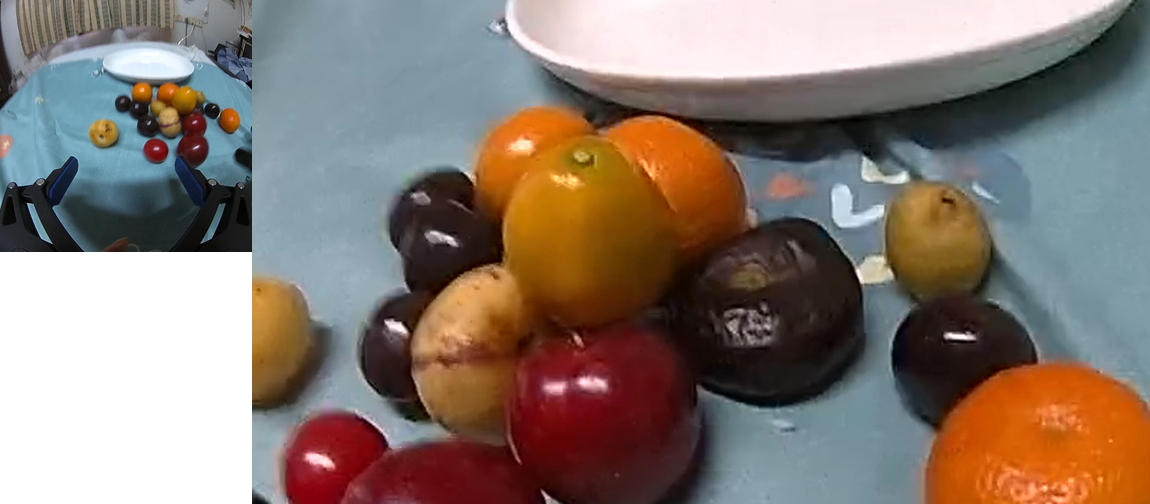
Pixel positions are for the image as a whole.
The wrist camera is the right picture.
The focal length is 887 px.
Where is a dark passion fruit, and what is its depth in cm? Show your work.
Location: (781, 307)
Edge pixels: (727, 247), (823, 390)
Size in pixels = sqrt((823 - 727)^2 + (390 - 247)^2) = 172 px
Physical size ≈ 4.0 cm
Depth = focal length * physical size / size in pixels = 887 * 4.0 / 172 = 20.6 cm
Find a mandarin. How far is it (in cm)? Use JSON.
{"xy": [1054, 487], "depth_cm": 13.7}
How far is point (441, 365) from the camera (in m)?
0.179
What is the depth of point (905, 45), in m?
0.298
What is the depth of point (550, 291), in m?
0.172
